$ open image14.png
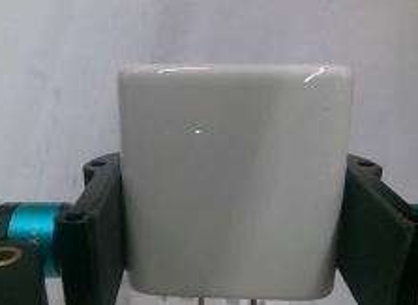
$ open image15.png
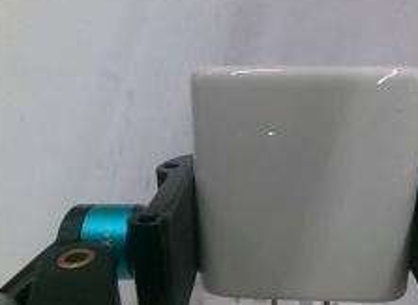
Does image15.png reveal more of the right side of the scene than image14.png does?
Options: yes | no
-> no
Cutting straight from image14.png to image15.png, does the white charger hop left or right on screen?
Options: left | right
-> right
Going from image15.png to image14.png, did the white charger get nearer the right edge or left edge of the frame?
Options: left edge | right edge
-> left edge
